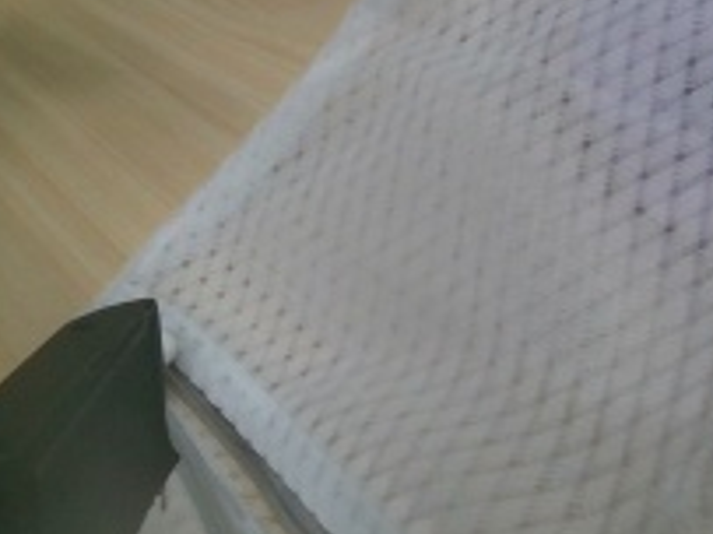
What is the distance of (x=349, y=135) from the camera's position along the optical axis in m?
0.204

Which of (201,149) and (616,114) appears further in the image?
(201,149)

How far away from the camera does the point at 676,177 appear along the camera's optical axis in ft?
0.525

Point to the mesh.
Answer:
(690, 191)

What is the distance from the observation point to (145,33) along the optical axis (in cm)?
25.8

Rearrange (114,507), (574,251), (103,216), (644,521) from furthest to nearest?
(103,216), (574,251), (644,521), (114,507)

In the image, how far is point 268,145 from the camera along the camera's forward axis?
0.701ft

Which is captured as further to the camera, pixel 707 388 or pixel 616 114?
pixel 616 114

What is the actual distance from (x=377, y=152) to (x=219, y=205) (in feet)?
0.148

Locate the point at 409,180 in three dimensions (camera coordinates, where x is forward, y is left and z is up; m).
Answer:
(0.189, -0.013, 0.021)

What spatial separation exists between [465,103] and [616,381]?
3.19 inches

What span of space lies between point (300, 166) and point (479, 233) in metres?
0.056

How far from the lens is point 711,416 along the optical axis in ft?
0.446

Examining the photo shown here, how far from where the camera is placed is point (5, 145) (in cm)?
24.8

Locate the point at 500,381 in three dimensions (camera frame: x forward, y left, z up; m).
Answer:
(0.156, -0.030, -0.024)

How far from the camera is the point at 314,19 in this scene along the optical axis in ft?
0.778

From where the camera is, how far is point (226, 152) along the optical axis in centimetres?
21.7

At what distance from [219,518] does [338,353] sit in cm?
4.4
